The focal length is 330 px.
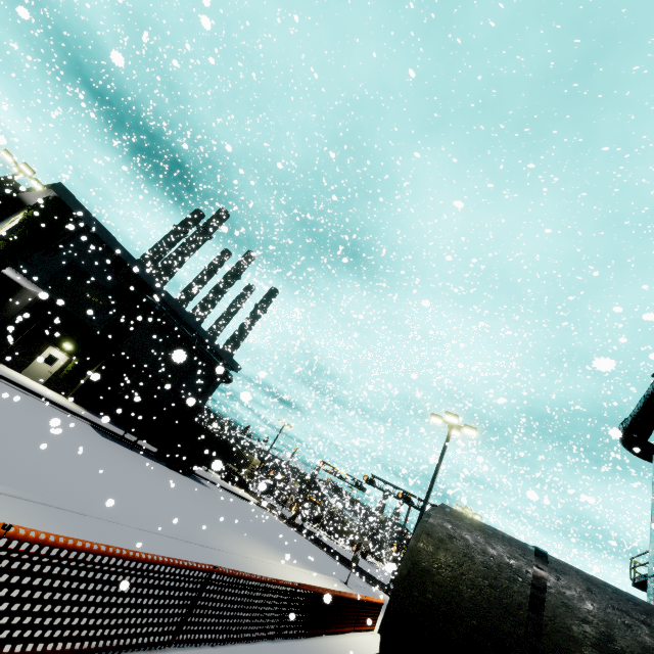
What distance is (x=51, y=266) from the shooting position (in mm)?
22188

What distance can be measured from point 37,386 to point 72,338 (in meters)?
4.09

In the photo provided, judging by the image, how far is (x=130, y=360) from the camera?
27.5m

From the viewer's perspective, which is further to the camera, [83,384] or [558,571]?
[83,384]

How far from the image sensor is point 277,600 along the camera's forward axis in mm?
7082

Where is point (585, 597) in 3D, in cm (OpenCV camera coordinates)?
(256, 268, 324)

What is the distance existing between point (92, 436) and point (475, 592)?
21.0 metres

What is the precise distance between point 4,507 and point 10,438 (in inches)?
237

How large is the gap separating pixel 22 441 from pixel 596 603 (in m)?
14.5

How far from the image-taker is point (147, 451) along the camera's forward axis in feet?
82.4

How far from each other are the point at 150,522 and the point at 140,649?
23.7 ft

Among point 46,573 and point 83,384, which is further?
point 83,384

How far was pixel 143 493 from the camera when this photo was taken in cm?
1348

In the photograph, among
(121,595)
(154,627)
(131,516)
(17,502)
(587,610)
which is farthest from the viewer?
(131,516)

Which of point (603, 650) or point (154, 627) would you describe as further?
point (154, 627)

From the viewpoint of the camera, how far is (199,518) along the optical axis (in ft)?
49.8

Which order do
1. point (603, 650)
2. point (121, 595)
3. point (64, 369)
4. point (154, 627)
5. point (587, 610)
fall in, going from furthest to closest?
point (64, 369) → point (154, 627) → point (121, 595) → point (587, 610) → point (603, 650)

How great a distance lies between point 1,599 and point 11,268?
25.0m

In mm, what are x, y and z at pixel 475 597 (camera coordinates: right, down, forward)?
(1511, 2748, 3324)

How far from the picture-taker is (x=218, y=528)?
15.4m

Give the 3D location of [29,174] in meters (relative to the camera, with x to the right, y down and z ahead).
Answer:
(-18.05, -9.26, 19.81)

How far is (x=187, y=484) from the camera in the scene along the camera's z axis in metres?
22.2

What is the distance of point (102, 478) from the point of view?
39.3 ft
